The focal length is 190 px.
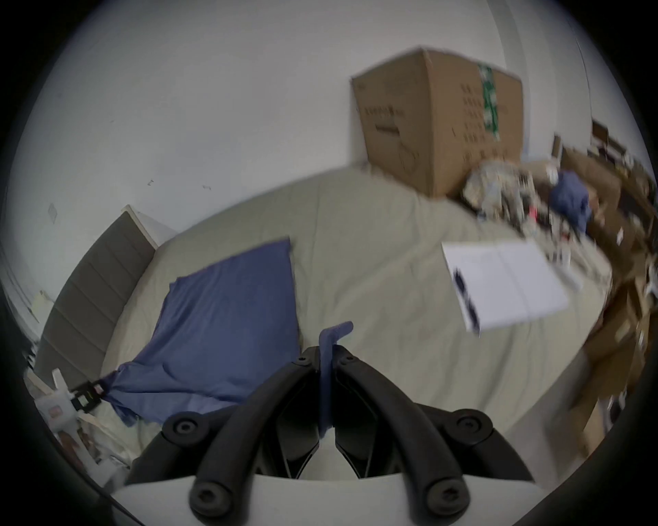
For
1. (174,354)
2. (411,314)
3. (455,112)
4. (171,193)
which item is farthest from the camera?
(171,193)

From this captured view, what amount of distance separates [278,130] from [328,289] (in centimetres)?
89.5

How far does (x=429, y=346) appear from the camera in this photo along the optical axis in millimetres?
265

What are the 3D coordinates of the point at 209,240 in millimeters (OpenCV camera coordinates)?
(-498, -98, 712)

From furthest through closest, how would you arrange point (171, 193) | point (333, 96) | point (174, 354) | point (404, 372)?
point (171, 193), point (333, 96), point (174, 354), point (404, 372)

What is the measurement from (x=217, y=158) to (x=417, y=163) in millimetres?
967

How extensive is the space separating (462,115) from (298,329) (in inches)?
28.78

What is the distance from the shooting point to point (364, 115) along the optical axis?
2.495ft

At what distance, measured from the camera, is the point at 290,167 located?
0.98 meters

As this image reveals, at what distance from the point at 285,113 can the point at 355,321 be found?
100.5 centimetres

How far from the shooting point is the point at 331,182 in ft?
2.70

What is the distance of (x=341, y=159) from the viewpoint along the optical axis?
1.01 m

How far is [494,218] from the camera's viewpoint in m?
0.43

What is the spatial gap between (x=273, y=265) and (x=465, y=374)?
46.7cm

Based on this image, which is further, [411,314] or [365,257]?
[365,257]

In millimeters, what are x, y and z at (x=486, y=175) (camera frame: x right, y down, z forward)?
(474, -266, 422)

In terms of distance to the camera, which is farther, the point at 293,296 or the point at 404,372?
the point at 293,296

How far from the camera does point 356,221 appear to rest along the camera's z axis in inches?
21.76

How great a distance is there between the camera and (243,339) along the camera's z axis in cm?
34.7

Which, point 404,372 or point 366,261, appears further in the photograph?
point 366,261

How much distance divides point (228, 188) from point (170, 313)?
783 millimetres

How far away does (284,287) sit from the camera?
0.42 m

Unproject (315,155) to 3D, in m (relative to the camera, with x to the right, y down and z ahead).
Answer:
(-0.076, -0.594, 0.962)
